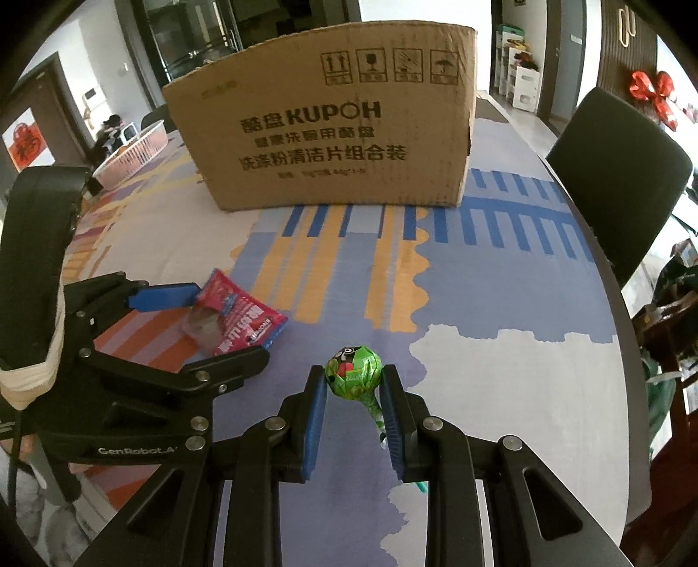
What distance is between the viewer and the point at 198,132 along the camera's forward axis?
16.0cm

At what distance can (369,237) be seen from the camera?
20.0cm

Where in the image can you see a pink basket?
(131, 152)

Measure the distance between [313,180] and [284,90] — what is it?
0.264 feet

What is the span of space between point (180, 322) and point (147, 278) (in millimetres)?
94

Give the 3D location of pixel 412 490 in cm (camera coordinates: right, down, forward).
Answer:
(3.0, 9.5, 10.8)

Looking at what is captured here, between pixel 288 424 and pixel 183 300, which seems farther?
pixel 183 300

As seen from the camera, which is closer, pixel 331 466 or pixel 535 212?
pixel 331 466

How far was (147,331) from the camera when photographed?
7.19 inches

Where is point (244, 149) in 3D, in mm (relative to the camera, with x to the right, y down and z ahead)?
(-86, -120, 177)

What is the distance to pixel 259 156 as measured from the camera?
7.17 inches

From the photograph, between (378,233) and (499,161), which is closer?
(378,233)

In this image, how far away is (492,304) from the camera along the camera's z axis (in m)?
0.157

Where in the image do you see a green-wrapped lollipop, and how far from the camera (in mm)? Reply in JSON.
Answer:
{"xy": [354, 372], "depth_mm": 108}

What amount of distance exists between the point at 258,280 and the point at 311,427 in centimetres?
14.0

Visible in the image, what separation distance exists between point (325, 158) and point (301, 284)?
0.096 metres

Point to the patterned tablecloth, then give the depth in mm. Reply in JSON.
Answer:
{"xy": [502, 305], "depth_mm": 156}

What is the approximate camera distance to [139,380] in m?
0.077

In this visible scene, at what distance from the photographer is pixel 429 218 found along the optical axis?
203mm

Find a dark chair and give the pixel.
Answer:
(620, 174)

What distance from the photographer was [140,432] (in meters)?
0.066
